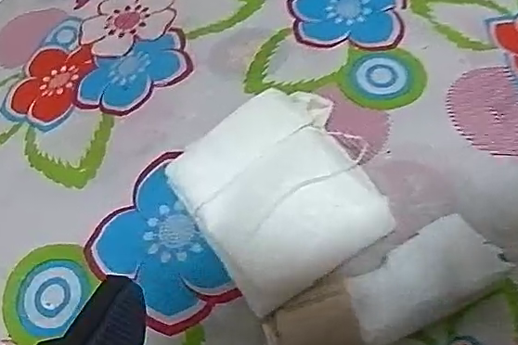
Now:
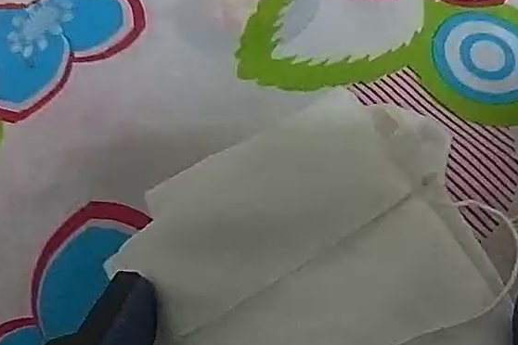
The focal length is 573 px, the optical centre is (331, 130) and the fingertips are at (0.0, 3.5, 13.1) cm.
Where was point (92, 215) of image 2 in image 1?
[166, 158]
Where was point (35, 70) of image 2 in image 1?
[130, 90]
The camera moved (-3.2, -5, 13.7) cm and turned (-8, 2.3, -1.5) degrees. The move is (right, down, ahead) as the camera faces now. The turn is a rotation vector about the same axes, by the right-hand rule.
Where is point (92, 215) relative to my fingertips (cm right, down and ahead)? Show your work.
In image 1: (166, 158)
Lens distortion: large, but it mostly cancels out here
With the camera's turn undone = (166, 158) rotated by (8, -2.3, 1.5) degrees = (140, 73)
Parallax in y = 73 - 215 = -142 px
Pixels from centre = 73 - 130 = -57 px
Depth = (focal length · move down - pixels from centre · move ahead) / parallax = (573 · (-5) - (-57) · 13.7) / (-142) = (-2865 - (-780.9)) / (-142) = -2084.1 / (-142) = 14.7 cm
Right of the camera ≈ -6.5 cm
Down from the camera ≈ 2.3 cm
From the fingertips = (right, down, depth) - fingertips = (-6.5, 2.3, 14.7) - (0.0, 3.5, 13.1) = (-6.5, -1.2, 1.6) cm
Between the fingers? no
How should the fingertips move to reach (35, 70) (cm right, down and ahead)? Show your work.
In image 1: (130, 90)
Lens distortion: large, but it mostly cancels out here
With the camera's turn undone = (130, 90) rotated by (8, -2.3, 1.5) degrees = (102, 1)
Parallax in y = 1 - 70 = -69 px
Pixels from centre = 1 - 130 = -129 px
Depth = (focal length · move down - pixels from centre · move ahead) / parallax = (573 · (-5) - (-129) · 13.7) / (-69) = (-2865 - (-1767.3)) / (-69) = -1097.7 / (-69) = 15.9 cm
Right of the camera ≈ -9.2 cm
Down from the camera ≈ -1.9 cm
From the fingertips = (right, down, depth) - fingertips = (-9.2, -1.9, 15.9) - (0.0, 3.5, 13.1) = (-9.2, -5.4, 2.8) cm
Between the fingers? no
